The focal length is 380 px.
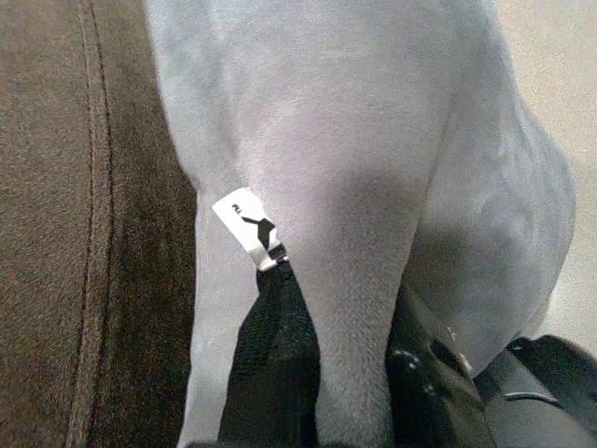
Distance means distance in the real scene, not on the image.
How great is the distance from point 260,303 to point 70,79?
0.676 ft

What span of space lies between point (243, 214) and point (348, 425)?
54 millimetres

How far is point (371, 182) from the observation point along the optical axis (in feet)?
0.22

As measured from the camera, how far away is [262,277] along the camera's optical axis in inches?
3.20

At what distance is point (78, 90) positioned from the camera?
0.21 meters

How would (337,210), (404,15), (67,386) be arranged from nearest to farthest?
(337,210) → (404,15) → (67,386)

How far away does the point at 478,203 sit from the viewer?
0.409 ft

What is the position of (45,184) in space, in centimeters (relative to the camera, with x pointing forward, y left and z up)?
(17.9, 12.2, 1.9)

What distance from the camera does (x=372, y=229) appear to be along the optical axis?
64 mm

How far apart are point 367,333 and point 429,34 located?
71 mm

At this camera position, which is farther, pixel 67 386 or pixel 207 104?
pixel 67 386

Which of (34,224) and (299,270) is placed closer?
(299,270)

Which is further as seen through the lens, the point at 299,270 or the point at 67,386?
the point at 67,386

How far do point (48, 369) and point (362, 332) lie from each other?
0.507ft

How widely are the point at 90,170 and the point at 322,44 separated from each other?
16.3cm

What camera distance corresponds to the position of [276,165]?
7.1 centimetres

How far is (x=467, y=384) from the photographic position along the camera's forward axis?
2.47 inches

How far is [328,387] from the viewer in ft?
0.20

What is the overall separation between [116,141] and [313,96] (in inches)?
6.85

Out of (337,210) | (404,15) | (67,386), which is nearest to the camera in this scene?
(337,210)

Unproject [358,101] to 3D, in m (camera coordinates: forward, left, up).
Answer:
(0.070, -0.010, 0.023)

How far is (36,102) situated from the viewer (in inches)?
7.57

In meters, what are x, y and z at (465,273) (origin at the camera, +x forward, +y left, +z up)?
(0.120, -0.052, -0.015)
